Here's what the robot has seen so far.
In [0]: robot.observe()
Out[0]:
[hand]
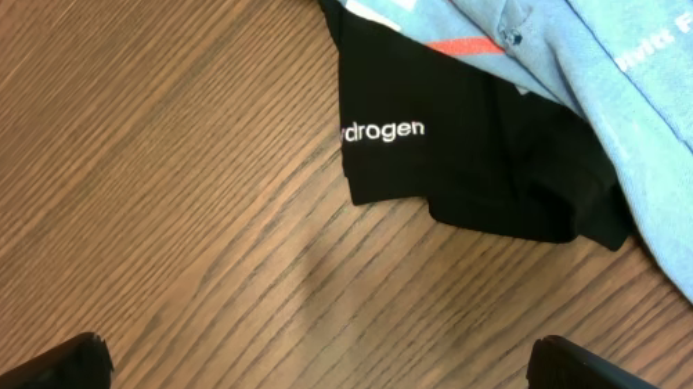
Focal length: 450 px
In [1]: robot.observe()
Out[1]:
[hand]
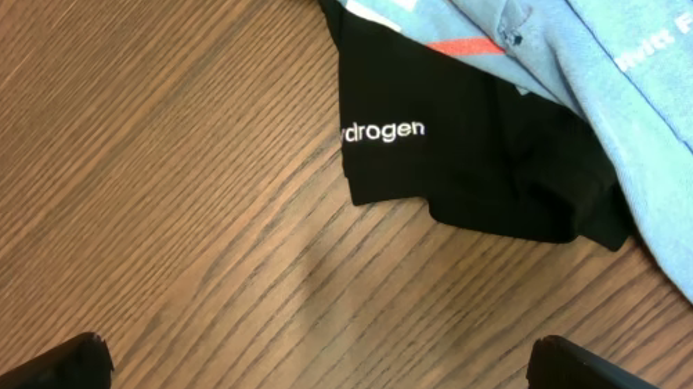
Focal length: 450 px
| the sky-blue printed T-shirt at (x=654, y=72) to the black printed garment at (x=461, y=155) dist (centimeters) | 8.5 |
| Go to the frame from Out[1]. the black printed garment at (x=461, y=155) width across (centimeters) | 7.0 |
